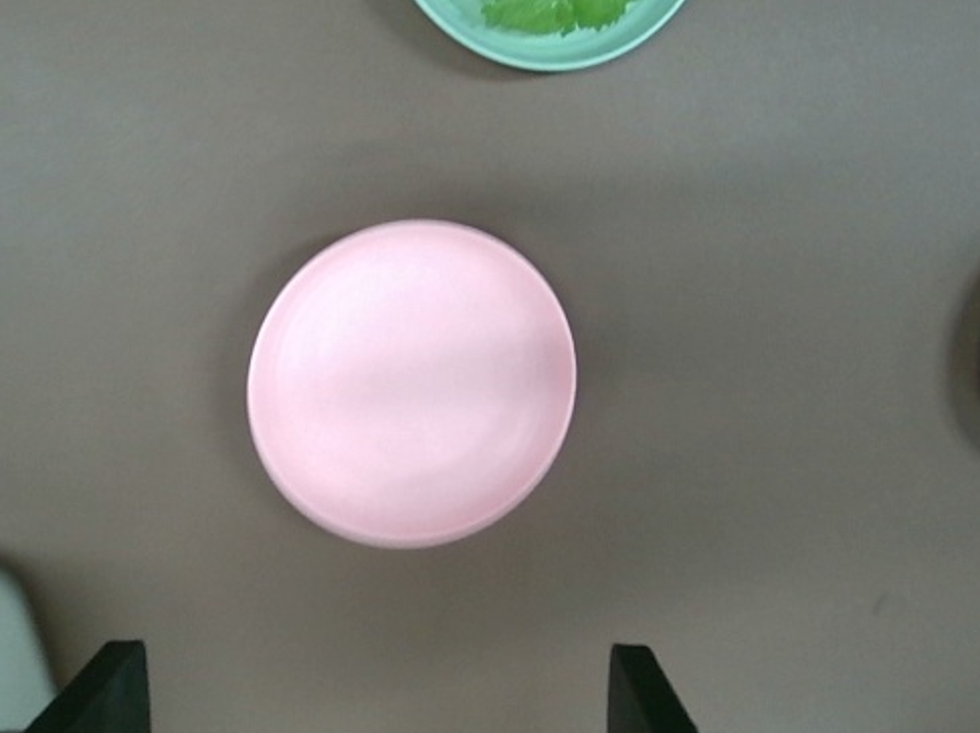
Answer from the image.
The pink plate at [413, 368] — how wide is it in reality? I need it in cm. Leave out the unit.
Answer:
20.0
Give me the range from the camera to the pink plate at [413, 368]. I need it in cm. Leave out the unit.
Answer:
48.8
